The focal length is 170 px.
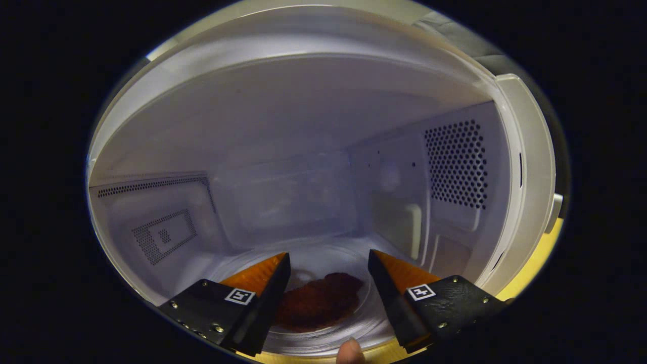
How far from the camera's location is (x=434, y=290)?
0.06 m

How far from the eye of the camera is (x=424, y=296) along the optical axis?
0.194ft

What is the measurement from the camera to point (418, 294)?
0.204ft

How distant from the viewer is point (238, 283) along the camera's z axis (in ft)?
0.26
